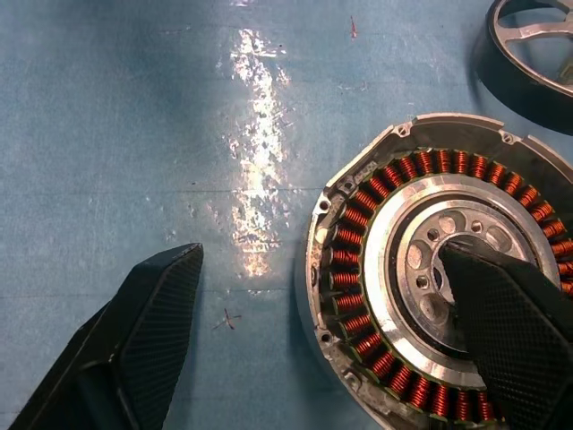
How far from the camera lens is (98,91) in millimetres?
133

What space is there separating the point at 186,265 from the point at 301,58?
104 millimetres

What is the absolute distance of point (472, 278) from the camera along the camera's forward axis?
85mm

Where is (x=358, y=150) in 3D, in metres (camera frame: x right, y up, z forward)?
(0.030, 0.026, 0.140)

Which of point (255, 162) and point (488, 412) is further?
point (255, 162)

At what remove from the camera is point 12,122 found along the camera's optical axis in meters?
0.126

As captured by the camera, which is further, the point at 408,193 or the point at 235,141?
the point at 235,141

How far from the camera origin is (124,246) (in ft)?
0.389

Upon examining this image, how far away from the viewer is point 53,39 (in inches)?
5.41

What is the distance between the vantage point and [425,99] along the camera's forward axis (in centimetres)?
15.1

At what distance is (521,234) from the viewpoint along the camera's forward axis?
10.8cm

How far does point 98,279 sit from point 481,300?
0.111 metres

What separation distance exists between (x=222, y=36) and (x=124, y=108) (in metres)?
0.051

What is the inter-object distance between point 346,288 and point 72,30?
145 millimetres

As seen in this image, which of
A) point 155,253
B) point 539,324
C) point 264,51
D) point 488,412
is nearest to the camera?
point 539,324

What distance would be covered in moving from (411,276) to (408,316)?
0.44 inches

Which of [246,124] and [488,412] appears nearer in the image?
[488,412]

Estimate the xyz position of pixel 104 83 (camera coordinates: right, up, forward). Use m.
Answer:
(-0.068, 0.051, 0.134)

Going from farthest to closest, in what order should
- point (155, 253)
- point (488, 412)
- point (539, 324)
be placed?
point (155, 253)
point (488, 412)
point (539, 324)

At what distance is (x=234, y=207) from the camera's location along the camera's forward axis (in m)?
0.127

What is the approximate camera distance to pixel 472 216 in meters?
0.108

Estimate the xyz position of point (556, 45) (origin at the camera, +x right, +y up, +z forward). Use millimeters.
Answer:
(132, 82, 168)

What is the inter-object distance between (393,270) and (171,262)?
6.1 cm
